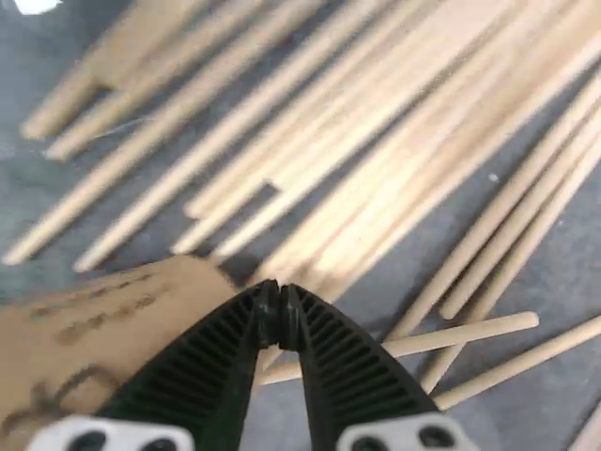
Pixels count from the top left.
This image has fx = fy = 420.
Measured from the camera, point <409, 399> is 0.09m away.
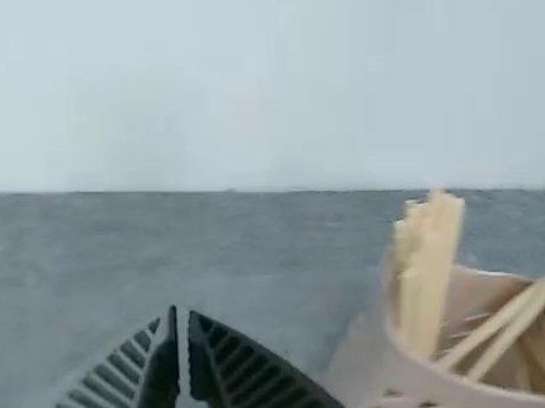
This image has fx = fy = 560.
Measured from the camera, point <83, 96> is 0.43m away.
